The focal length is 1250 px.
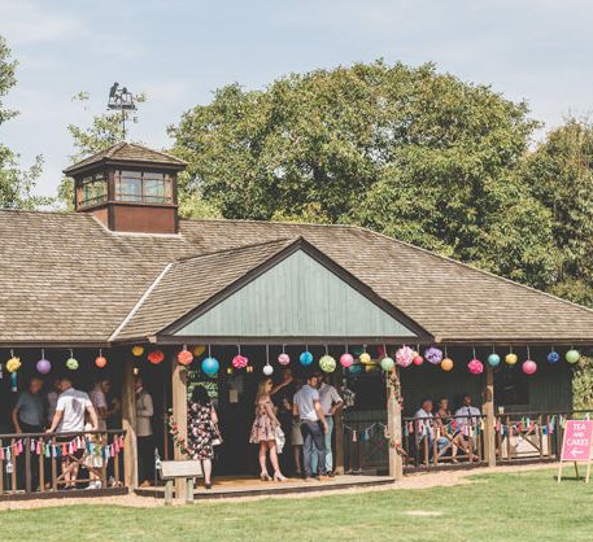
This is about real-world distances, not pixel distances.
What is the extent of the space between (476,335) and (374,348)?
108 inches

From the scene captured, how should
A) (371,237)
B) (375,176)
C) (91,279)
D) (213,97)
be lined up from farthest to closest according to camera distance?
(213,97), (375,176), (371,237), (91,279)

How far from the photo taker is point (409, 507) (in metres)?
17.0

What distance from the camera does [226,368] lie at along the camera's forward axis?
76.7ft

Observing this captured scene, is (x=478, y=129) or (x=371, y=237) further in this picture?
(x=478, y=129)

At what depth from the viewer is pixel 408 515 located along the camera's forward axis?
630 inches

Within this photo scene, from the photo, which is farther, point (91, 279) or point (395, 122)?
point (395, 122)

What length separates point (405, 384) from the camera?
81.8ft

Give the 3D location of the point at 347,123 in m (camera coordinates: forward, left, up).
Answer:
(45.33, -1.83, 5.34)

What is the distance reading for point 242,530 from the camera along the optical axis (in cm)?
1482

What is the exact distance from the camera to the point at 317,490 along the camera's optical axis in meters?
20.1

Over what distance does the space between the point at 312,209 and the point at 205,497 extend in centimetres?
2461

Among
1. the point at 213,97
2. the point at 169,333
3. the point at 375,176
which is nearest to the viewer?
the point at 169,333

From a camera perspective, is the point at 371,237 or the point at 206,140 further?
the point at 206,140

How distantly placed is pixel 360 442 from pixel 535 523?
30.3 feet

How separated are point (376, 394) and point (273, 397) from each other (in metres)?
2.42

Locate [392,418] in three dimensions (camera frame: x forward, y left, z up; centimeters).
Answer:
(2150, -166, -254)

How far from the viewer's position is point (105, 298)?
22.1 m

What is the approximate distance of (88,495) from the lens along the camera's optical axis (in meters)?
19.8

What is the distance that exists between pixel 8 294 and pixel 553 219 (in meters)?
27.4

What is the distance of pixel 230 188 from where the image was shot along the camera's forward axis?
46817 millimetres

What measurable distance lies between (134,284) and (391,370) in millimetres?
5244

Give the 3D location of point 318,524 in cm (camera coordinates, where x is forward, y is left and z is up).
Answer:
(1529, -27, -312)
